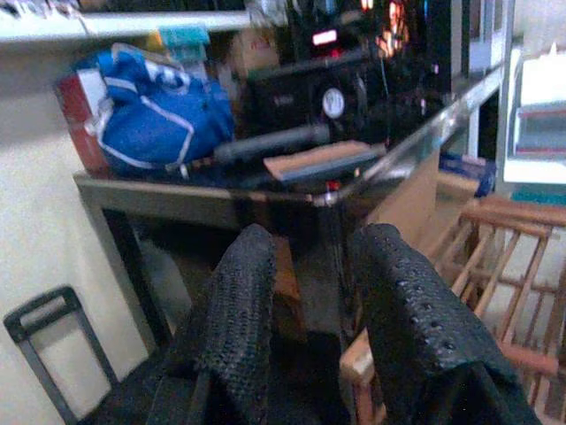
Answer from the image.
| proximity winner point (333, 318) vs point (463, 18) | point (333, 318) |
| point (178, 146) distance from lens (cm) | 66.8 |
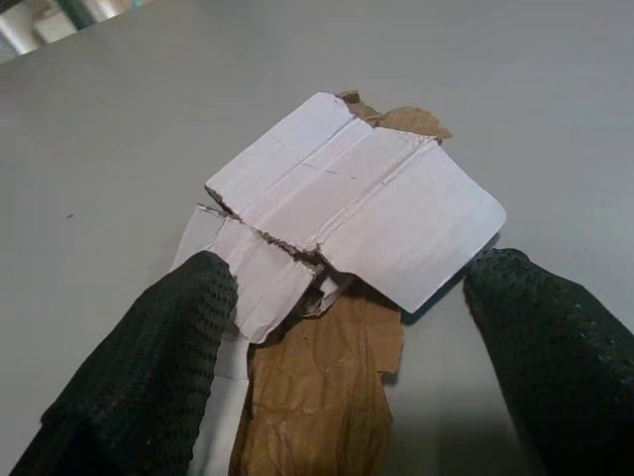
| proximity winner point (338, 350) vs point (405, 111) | point (338, 350) |
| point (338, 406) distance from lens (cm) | 8.6 |
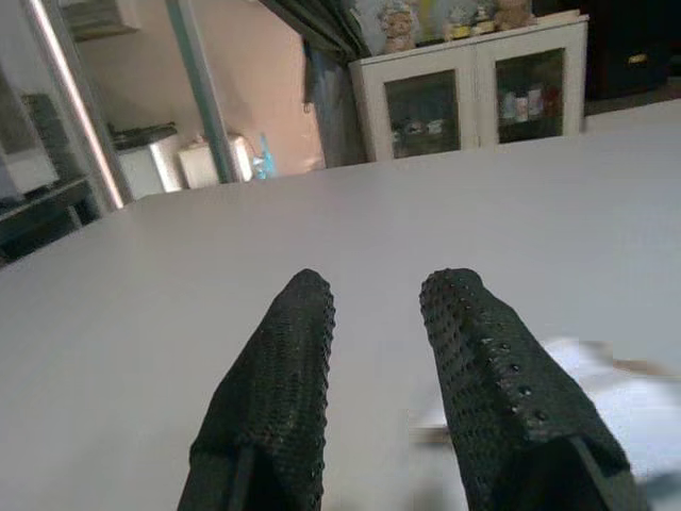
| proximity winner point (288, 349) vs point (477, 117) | point (288, 349) |
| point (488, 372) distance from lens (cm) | 6.4 |
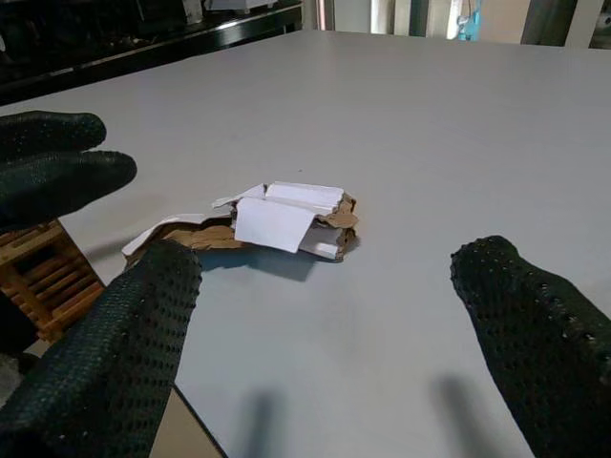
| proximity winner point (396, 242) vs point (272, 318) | point (272, 318) |
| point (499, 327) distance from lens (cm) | 8.3 |
